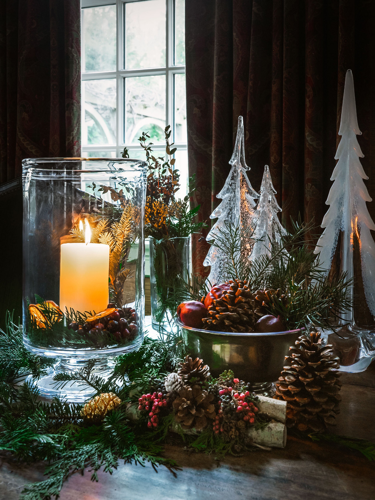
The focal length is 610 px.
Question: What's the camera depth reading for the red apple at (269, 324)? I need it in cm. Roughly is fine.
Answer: 90cm

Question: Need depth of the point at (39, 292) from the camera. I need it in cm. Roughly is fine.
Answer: 97cm

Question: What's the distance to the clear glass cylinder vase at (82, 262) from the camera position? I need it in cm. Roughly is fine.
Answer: 96cm

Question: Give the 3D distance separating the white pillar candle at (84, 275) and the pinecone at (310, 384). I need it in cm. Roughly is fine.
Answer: 38cm

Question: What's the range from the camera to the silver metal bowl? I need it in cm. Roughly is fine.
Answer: 89cm

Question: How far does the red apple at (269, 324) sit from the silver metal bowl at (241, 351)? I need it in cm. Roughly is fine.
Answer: 6cm

